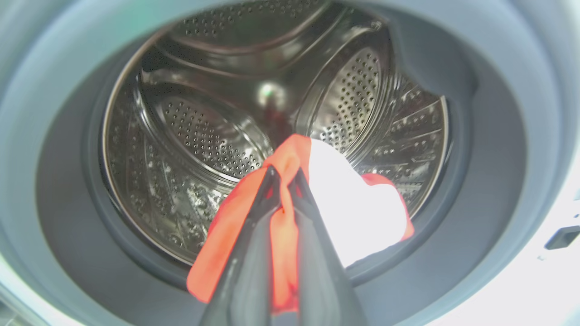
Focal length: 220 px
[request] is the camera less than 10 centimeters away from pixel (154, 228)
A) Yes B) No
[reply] B
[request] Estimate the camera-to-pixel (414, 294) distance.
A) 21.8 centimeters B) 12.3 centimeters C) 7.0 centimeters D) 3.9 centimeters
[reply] A
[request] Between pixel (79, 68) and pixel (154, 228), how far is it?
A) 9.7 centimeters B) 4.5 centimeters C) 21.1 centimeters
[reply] C
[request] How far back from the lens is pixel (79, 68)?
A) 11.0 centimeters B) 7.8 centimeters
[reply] B
